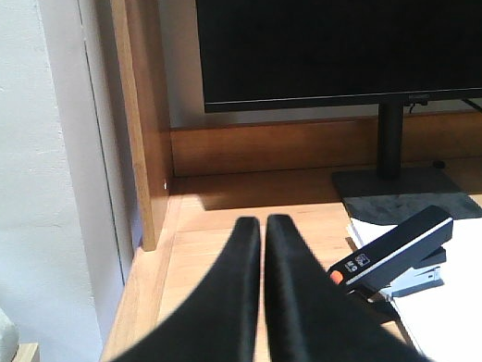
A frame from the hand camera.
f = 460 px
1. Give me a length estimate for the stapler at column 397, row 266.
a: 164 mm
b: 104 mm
b
